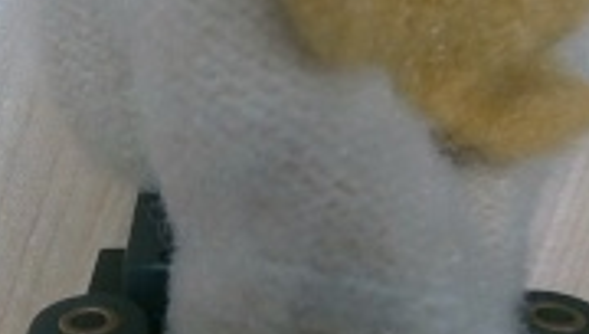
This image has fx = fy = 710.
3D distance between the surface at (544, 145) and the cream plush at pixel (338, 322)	4.6 centimeters
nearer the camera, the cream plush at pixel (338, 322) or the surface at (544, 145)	the cream plush at pixel (338, 322)
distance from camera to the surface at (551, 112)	9.7 centimeters
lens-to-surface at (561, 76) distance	9.8 centimeters
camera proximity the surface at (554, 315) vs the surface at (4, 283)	the surface at (554, 315)
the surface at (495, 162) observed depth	9.5 centimeters
